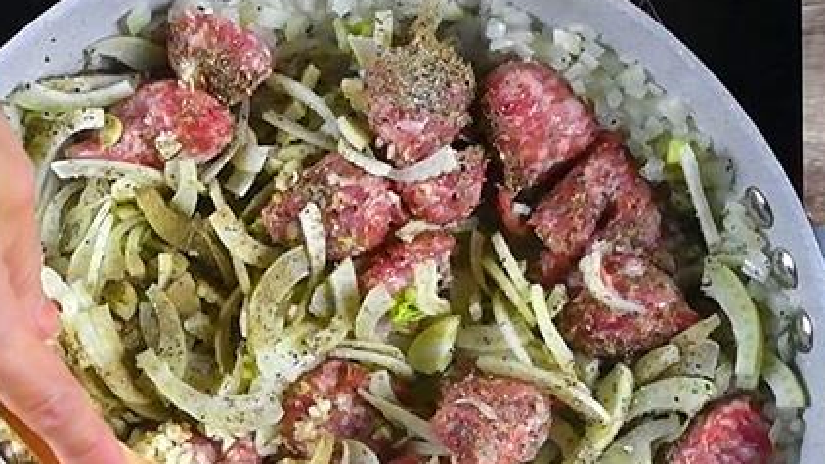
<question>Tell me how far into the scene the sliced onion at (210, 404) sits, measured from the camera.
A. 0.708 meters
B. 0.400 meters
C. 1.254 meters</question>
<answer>A</answer>
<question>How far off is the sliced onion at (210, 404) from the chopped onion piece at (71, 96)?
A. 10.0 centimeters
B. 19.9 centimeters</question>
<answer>A</answer>
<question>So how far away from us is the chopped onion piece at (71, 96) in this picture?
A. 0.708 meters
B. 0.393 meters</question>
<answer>A</answer>
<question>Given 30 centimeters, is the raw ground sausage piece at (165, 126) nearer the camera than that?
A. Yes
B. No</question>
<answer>B</answer>
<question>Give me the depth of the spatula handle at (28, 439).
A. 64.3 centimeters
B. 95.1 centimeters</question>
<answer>A</answer>
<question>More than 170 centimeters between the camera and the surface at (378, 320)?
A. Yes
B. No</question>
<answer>B</answer>
